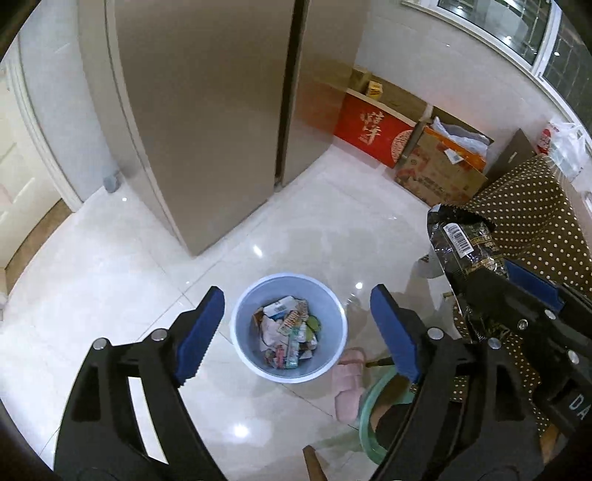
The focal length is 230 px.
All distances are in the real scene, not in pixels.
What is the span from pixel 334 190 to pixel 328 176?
0.09 metres

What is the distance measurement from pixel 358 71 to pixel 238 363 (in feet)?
4.42

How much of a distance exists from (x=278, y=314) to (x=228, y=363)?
229 mm

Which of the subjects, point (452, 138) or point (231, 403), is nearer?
point (231, 403)

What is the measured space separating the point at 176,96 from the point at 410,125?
1005 mm

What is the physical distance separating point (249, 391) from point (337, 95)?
1.15 m

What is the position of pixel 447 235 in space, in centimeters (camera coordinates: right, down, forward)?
(8.1, 0.3, 10.3)

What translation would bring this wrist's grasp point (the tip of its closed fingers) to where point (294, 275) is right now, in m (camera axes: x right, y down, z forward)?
(-0.004, 0.065, 0.363)

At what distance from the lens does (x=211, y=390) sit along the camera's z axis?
517 mm

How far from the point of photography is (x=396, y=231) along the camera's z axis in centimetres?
93.4

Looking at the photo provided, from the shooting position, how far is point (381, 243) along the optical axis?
88.8cm

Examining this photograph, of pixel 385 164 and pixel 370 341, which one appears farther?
pixel 385 164

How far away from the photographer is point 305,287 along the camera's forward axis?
52.5 cm

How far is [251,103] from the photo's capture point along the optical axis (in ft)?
1.66

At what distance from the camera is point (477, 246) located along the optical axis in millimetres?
94

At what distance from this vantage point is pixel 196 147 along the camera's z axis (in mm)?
464

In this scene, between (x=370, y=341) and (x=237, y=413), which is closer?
(x=237, y=413)

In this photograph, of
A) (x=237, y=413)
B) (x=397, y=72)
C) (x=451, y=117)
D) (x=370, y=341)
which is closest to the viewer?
(x=237, y=413)

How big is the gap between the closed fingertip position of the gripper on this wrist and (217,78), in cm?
45.7

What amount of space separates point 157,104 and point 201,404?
0.76 metres

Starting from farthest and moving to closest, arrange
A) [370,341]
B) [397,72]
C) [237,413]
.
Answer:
[397,72]
[370,341]
[237,413]

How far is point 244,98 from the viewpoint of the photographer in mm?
477

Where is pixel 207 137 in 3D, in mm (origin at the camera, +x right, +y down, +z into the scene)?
(-207, -216, 468)

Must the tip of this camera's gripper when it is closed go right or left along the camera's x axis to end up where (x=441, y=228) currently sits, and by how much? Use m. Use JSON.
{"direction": "right", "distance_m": 0.079}

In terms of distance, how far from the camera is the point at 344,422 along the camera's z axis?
0.49 metres

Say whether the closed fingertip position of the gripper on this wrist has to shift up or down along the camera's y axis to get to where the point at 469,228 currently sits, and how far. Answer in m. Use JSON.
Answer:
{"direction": "up", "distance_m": 0.036}

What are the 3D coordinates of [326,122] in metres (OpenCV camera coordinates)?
(0.137, -0.484, 0.939)
